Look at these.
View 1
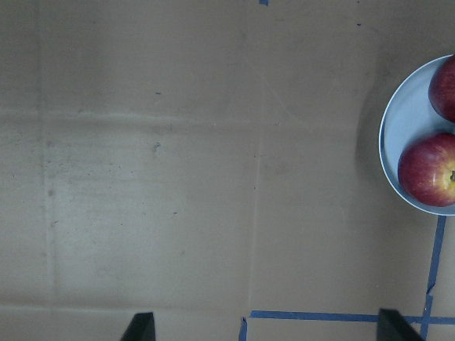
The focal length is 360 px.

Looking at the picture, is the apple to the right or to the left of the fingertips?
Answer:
right
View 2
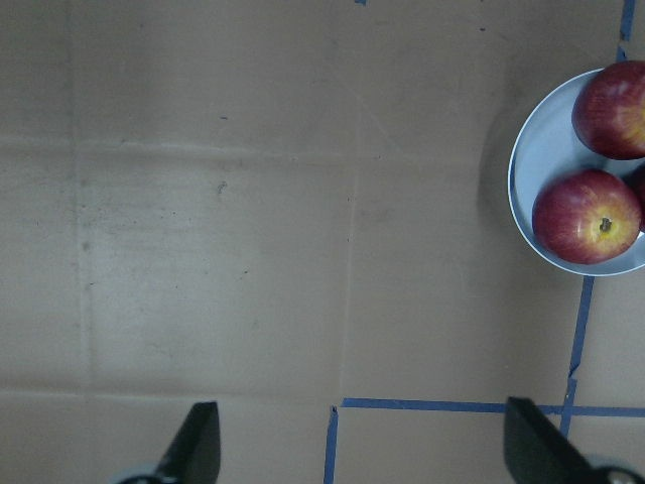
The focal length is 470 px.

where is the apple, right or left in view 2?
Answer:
right
